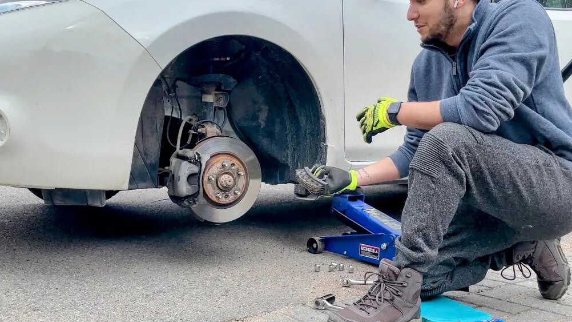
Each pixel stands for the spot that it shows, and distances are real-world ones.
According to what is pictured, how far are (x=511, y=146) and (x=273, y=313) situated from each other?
0.97 metres

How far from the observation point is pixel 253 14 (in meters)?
2.49

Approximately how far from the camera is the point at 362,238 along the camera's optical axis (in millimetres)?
2739

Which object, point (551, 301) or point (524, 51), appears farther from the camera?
point (551, 301)

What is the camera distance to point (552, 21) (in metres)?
3.82

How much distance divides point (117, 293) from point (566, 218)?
161 centimetres

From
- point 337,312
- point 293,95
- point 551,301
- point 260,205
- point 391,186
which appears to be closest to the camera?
point 337,312

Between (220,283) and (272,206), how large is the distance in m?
1.82

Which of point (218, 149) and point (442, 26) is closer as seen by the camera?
point (442, 26)

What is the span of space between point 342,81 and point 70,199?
4.39 feet

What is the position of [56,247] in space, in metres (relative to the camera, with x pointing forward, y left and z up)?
(2.82, 1.09, -0.41)

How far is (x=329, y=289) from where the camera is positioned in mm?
2387

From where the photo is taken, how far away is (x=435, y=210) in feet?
5.87

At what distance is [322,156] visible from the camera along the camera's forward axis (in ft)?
9.25

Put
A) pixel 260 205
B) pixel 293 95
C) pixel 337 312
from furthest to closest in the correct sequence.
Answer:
pixel 260 205
pixel 293 95
pixel 337 312

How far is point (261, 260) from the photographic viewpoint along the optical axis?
2.78 meters

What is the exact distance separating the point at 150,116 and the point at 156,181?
0.92 ft

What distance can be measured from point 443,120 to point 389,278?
1.76ft

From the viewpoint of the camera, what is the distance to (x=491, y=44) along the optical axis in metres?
1.94

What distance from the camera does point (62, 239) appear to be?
2959 mm

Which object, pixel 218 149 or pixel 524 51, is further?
pixel 218 149

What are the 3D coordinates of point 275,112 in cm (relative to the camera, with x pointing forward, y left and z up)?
(292, 5, 24)

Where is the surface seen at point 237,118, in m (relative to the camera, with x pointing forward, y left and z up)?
(2.84, 0.23, 0.21)
